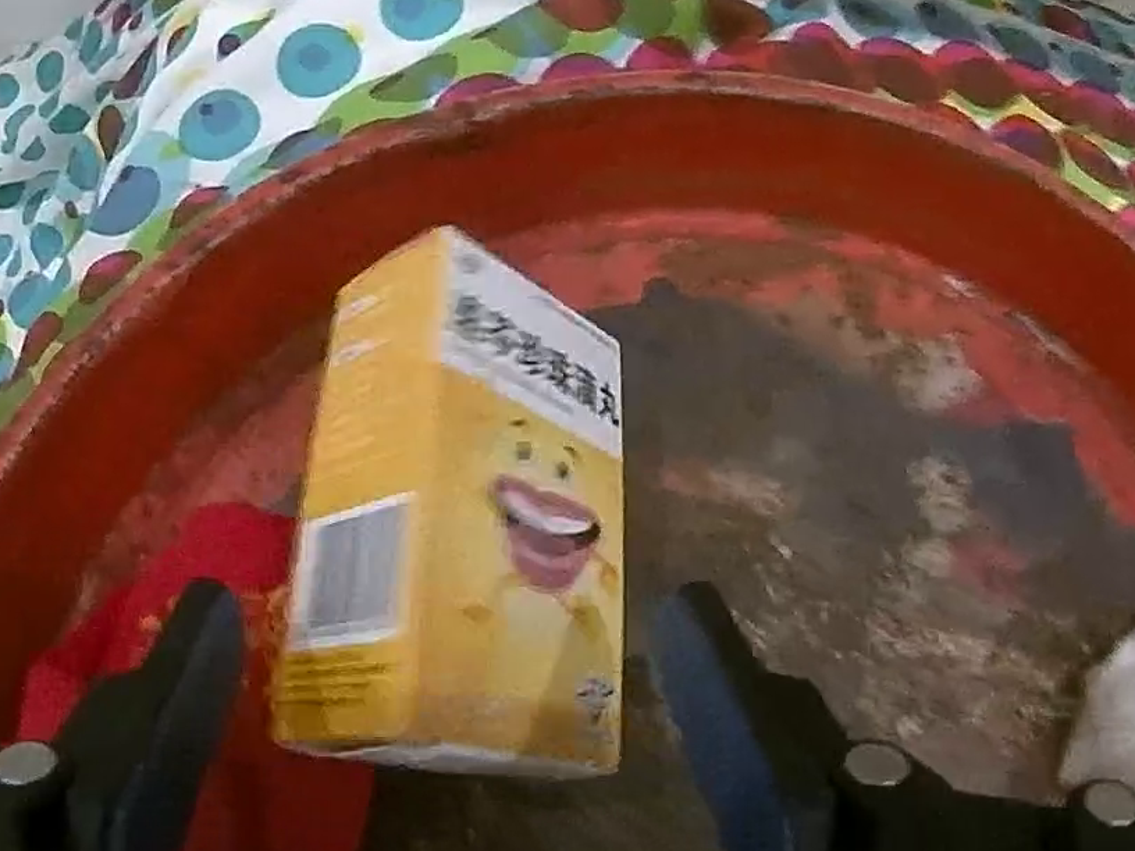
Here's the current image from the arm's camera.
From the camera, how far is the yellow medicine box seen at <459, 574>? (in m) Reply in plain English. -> From where the picture was taken, the yellow medicine box seen at <459, 574> is about 0.123 m away.
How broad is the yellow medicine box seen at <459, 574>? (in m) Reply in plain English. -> The span of the yellow medicine box seen at <459, 574> from edge to edge is 0.054 m.
